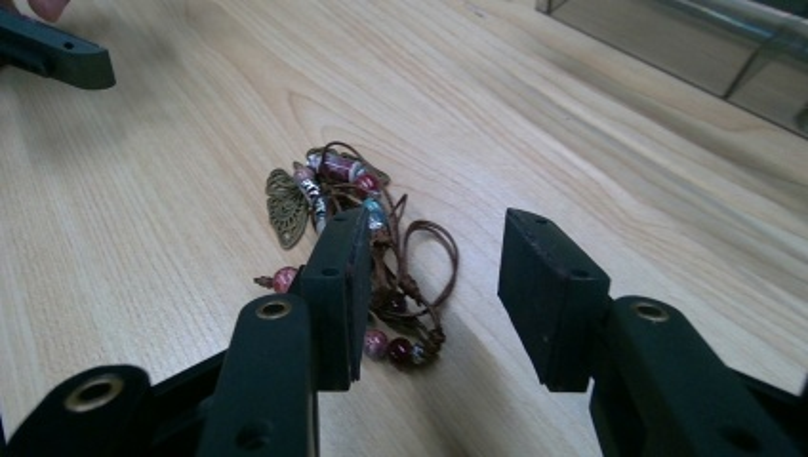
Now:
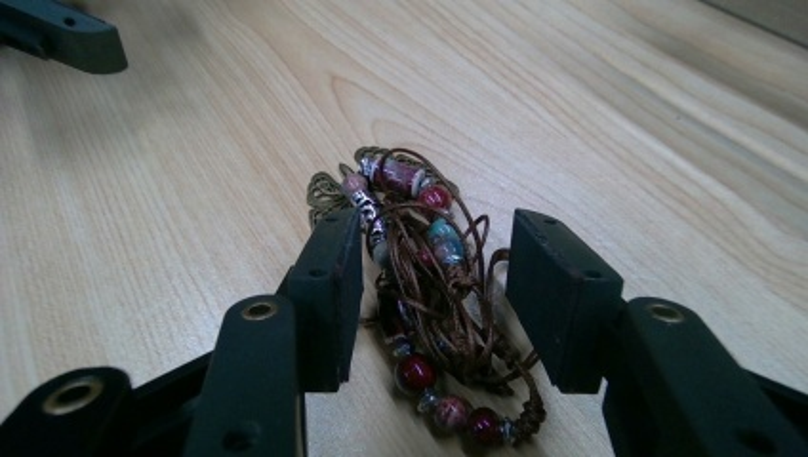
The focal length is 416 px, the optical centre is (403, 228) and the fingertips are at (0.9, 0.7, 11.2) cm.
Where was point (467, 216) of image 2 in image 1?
[389, 195]
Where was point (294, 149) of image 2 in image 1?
[256, 152]
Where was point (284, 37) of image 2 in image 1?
[250, 61]
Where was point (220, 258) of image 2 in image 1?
[191, 239]
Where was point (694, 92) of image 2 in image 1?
[581, 98]
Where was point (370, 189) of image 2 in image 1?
[317, 179]
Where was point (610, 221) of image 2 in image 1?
[510, 199]
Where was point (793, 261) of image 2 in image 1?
[644, 222]
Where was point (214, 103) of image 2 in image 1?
[187, 116]
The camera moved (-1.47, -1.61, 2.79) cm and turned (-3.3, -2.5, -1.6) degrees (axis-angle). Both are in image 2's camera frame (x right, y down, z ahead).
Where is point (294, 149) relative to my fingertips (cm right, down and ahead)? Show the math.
In image 1: (256, 152)
Lens distortion: small
Without the rotation = (256, 152) rotated by (3.3, 2.5, 1.6) degrees = (277, 124)
Parallax in y = 124 - 149 = -25 px
Pixels from centre = 124 - 228 = -104 px
Depth = (focal length * move down - pixels from centre * move ahead) / parallax = (416 * (-1.61) - (-104) * 2.79) / (-25) = (-669.76 - (-290.16)) / (-25) = -379.6 / (-25) = 15.2 cm
Right of the camera = (x - centre x) * depth / focal length = (294 - 403) * 15.2 / 416 = -4.0 cm
Down from the camera = (y - centre y) * depth / focal length = (149 - 228) * 15.2 / 416 = -2.9 cm
Offset = (right, down, depth) - fingertips = (-4.0, -2.9, 15.2) - (0.9, 0.7, 11.2) = (-4.9, -3.6, 4.0) cm
Between the fingers? no
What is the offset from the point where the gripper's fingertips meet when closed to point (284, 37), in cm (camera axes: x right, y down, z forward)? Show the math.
In image 1: (250, 61)
Lens distortion: small, but there's too little parallax to triangulate reliably
Estimated depth ~ 18.1 cm
Right of the camera = (x - centre x) * depth / focal length = (284 - 403) * 18.1 / 416 = -5.2 cm
Down from the camera = (y - centre y) * depth / focal length = (37 - 228) * 18.1 / 416 = -8.3 cm
Offset = (right, down, depth) - fingertips = (-5.2, -8.3, 18.1) - (0.9, 0.7, 11.2) = (-6.1, -9.0, 6.9) cm
Between the fingers? no
